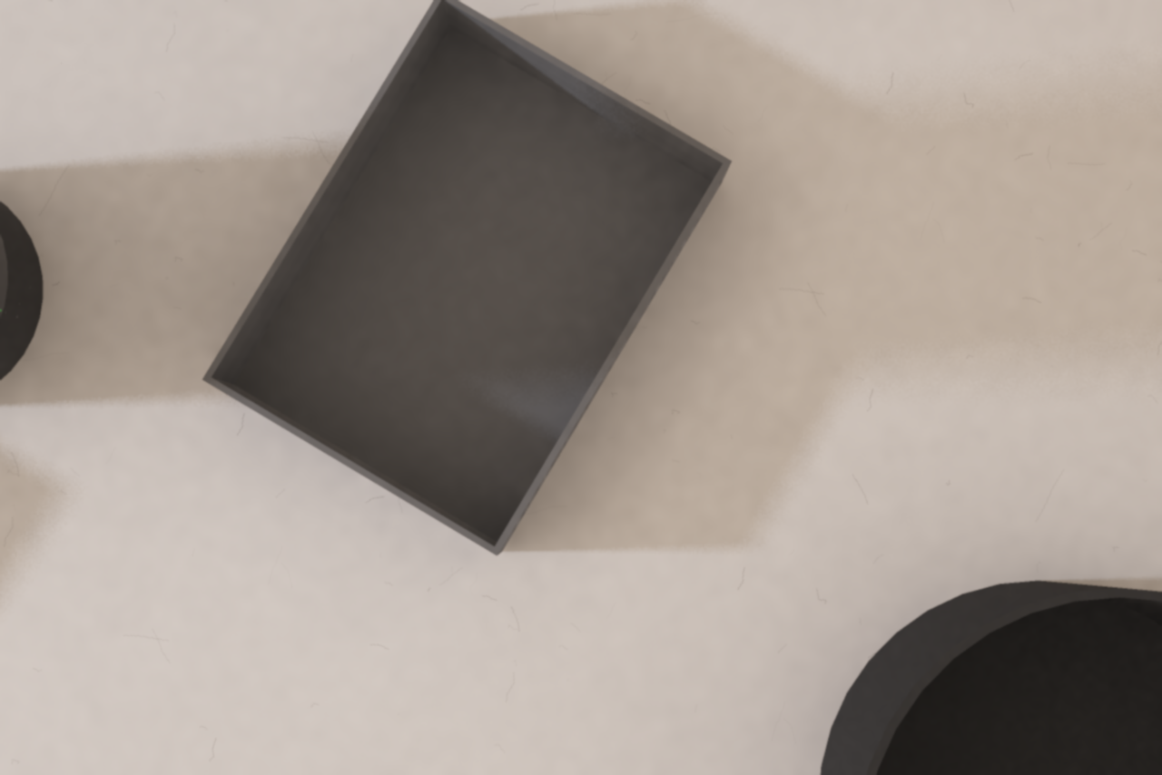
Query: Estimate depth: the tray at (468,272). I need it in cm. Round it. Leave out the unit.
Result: 63
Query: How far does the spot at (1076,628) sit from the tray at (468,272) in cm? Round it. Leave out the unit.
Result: 26
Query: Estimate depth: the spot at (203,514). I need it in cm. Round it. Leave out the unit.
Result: 63
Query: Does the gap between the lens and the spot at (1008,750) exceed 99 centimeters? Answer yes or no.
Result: No.
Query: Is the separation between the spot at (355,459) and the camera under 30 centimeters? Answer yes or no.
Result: No.
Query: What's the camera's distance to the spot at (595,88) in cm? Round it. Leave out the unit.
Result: 60
